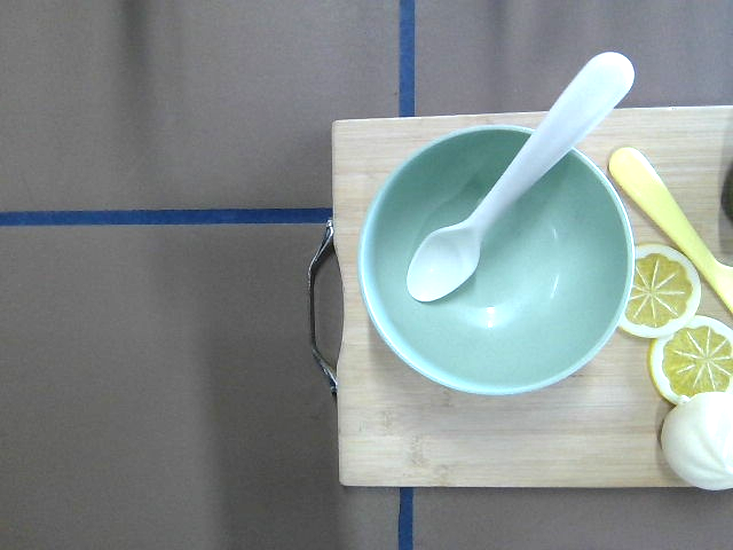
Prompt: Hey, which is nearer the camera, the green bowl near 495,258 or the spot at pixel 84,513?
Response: the green bowl near 495,258

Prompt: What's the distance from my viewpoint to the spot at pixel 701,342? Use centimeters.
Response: 32.8 centimetres

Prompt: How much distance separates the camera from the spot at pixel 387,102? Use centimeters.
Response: 35.0 centimetres

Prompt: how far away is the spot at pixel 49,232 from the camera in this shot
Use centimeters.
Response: 36.7 centimetres

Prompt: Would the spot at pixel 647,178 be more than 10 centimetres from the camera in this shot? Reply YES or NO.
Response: YES

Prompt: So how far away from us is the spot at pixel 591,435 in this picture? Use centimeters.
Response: 33.7 centimetres

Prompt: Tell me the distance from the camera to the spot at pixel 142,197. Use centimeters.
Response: 36.3 centimetres

